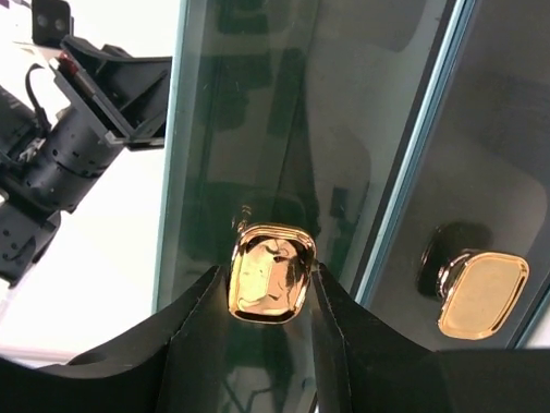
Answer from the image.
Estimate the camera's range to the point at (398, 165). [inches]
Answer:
5.7in
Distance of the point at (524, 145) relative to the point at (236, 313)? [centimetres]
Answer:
11.3cm
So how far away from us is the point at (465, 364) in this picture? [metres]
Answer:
0.032m
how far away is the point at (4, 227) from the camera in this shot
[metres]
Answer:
0.385m
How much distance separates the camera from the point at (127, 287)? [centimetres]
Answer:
78.9cm
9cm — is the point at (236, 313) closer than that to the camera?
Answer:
no
